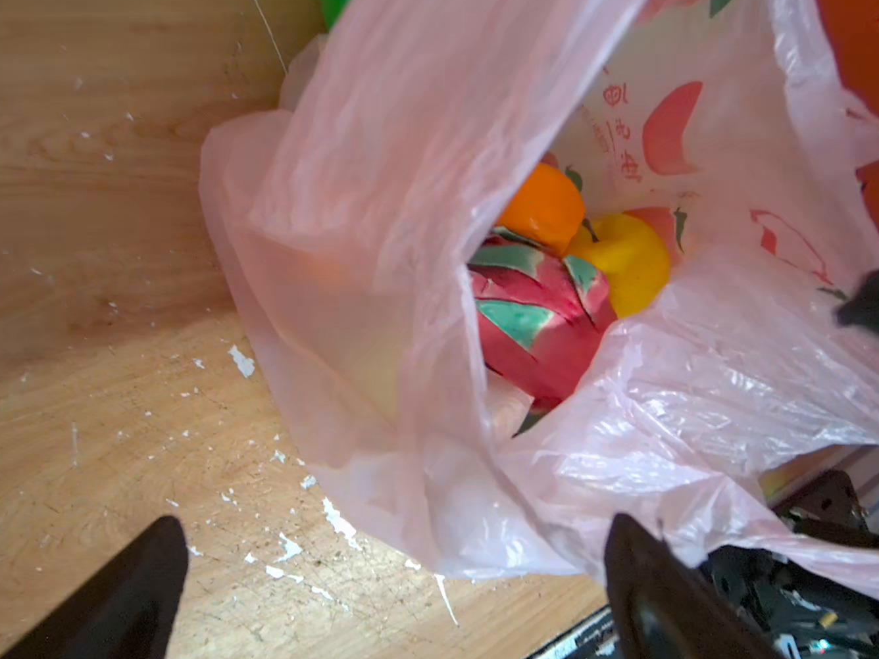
Distance of the bag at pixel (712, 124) from the gripper fingertips? 236 mm
Distance of the yellow fruit at pixel (629, 256) from the gripper fingertips? 273 mm
Distance of the orange at pixel (550, 209) from the gripper fingertips? 245 mm
